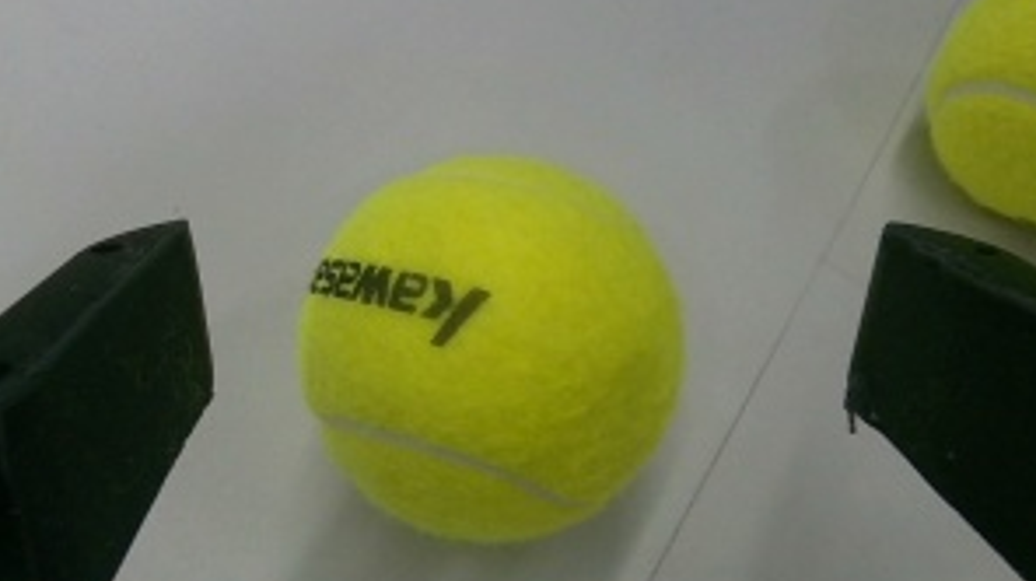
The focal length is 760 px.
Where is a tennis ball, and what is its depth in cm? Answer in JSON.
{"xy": [491, 341], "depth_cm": 10.4}
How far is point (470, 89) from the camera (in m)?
0.206
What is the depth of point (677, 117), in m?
0.207
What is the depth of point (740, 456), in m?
0.165
